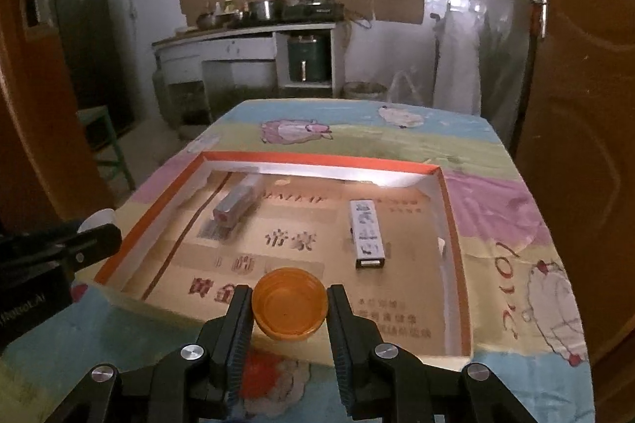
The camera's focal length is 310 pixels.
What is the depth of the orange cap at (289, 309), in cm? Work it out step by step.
True span ~ 3.0 cm
Opposite edges: (289, 267), (289, 341)
Span in pixels = 341 - 267 = 74 px
Depth = focal length * true span / span in pixels = 310 * 3.0 / 74 = 12.6 cm
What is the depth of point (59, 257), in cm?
11.1
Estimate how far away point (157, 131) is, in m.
2.32
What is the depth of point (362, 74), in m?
1.88
